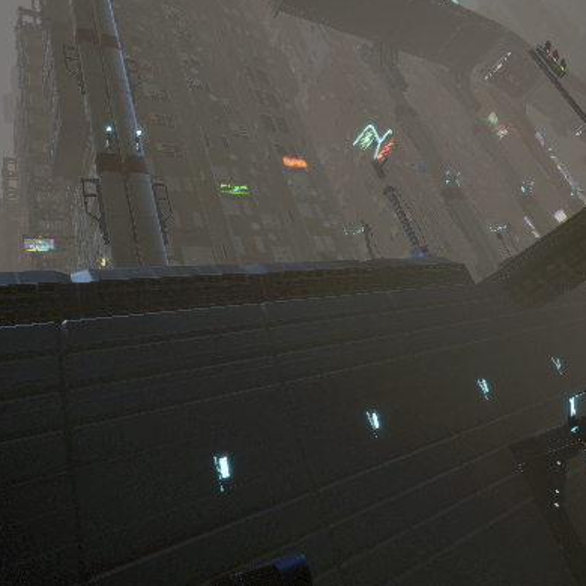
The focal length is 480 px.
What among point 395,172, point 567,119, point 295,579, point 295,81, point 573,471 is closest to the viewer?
point 295,579

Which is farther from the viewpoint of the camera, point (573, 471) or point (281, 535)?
point (573, 471)

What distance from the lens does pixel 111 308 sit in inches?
591

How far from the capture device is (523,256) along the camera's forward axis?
2258 centimetres

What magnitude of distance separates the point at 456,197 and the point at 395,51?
15.7m

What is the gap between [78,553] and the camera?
11769 millimetres

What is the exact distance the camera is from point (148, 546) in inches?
481

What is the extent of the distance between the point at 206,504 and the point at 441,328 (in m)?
11.7

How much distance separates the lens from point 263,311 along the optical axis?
16.7m

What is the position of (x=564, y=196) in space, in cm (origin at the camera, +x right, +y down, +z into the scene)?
(2802, -1004, 4667)

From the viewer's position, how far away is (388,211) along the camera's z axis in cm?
4394

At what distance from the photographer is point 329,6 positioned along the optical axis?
36.0 m

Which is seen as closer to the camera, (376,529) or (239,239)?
(376,529)

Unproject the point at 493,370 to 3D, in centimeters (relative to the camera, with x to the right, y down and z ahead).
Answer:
(878, 328, 2086)

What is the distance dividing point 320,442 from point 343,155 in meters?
43.7

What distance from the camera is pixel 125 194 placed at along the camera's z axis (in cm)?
2166

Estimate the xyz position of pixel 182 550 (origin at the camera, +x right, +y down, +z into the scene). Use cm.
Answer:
(-250, 589, 1229)

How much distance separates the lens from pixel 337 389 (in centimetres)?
1640

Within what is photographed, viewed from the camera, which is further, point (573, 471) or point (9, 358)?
point (573, 471)

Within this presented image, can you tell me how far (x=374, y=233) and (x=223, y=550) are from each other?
35.2 m

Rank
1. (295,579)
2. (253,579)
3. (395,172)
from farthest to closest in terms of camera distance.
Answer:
(395,172) → (253,579) → (295,579)

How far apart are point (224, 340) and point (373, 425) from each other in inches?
227

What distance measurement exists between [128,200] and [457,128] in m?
49.3
